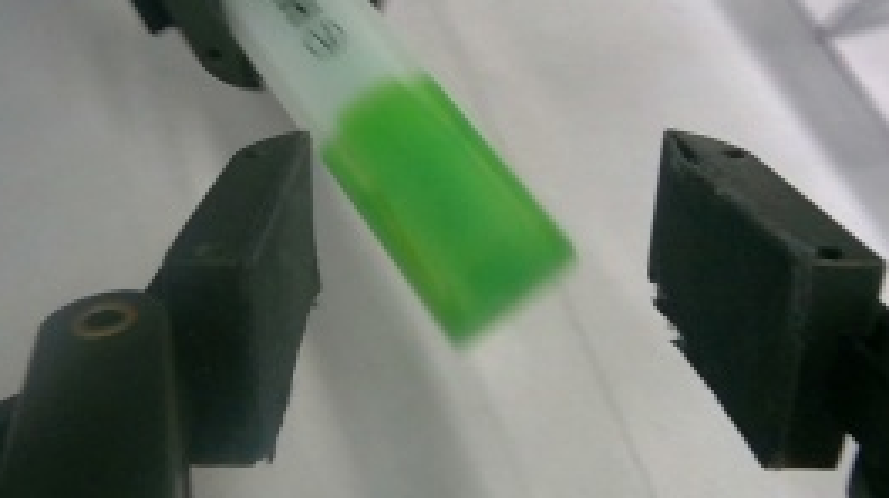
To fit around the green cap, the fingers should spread 23mm.
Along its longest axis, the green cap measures 42mm.
